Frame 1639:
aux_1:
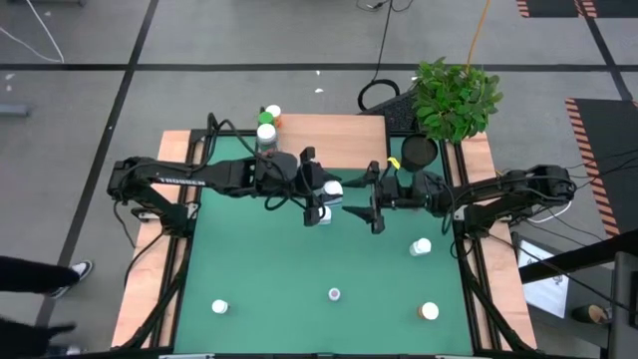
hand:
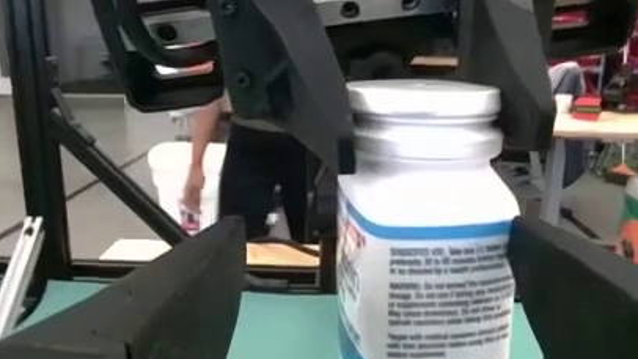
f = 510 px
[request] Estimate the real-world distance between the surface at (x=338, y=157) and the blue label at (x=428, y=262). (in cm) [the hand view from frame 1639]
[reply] 3.0
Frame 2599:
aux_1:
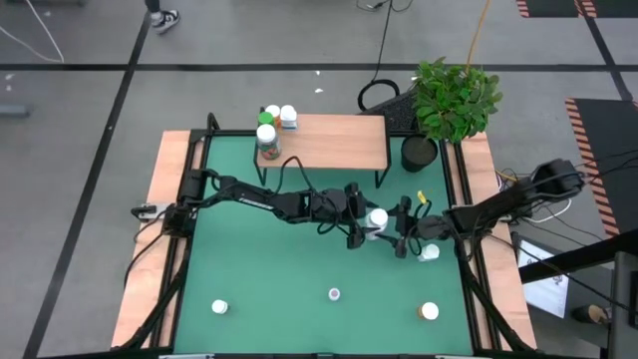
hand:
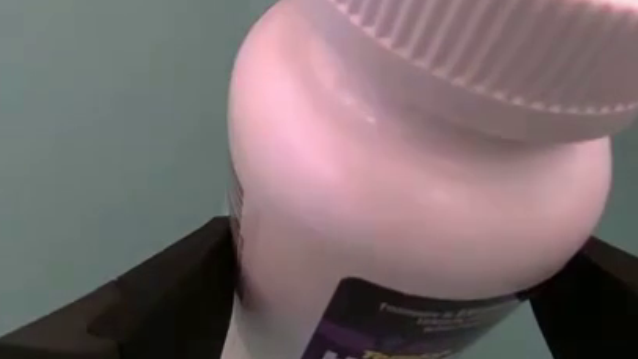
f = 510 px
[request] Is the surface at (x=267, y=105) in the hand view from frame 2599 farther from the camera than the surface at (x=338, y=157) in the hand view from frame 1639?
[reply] No.
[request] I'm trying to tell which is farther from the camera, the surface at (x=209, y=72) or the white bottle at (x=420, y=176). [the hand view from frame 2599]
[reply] surface at (x=209, y=72)
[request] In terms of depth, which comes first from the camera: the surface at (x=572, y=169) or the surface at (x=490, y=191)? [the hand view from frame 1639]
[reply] surface at (x=490, y=191)
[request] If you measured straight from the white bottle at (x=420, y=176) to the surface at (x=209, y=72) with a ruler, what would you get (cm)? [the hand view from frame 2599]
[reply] 19.1
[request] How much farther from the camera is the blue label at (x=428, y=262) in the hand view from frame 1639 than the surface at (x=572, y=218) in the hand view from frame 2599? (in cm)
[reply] 4.1
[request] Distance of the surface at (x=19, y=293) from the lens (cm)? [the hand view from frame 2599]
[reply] 15.6
